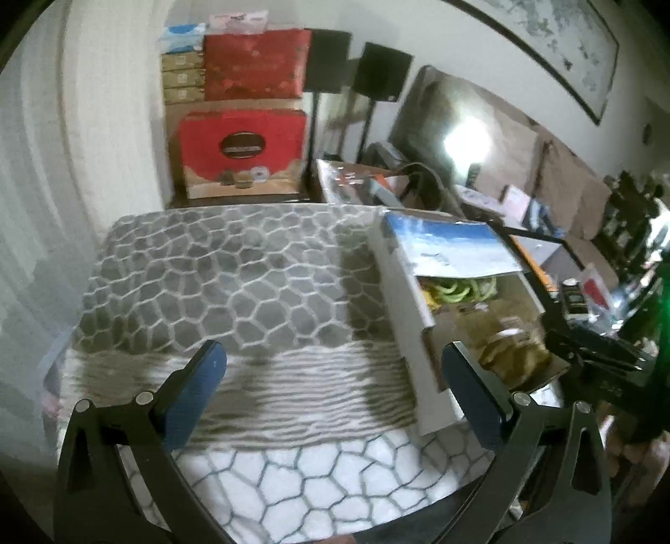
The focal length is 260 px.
Question: I need to know: is point x=422, y=408 nearer the camera than the patterned blanket near x=235, y=285 is? (Y/N)
Answer: Y.

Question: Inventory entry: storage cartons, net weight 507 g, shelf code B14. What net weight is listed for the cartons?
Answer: The listed net weight is 507 g.

Question: Tell me if point x=377, y=455 is nearer to the camera than 370 mm. (Y/N)
Answer: Y.

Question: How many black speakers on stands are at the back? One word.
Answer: Two

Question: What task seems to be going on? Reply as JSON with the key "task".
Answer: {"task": "reaching toward a cloth-covered surface with an open gripper"}

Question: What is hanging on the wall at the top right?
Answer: It is a framed picture.

